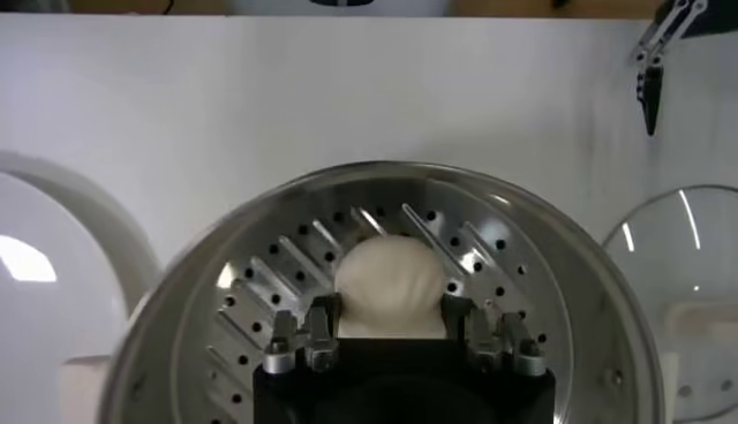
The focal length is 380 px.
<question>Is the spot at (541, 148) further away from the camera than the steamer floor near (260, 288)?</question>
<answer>Yes.</answer>
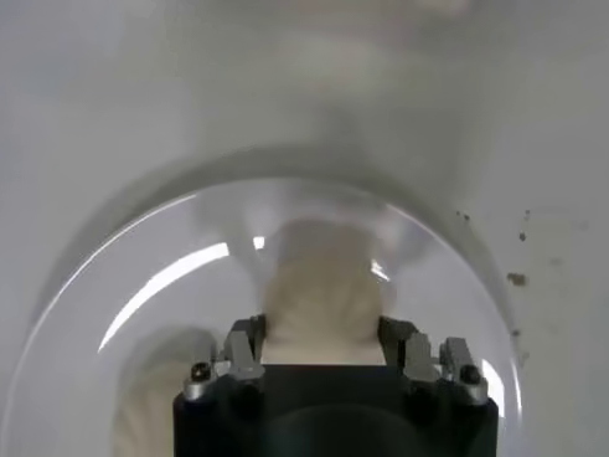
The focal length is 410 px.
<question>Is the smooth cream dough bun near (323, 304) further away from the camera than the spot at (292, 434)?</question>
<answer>Yes.</answer>
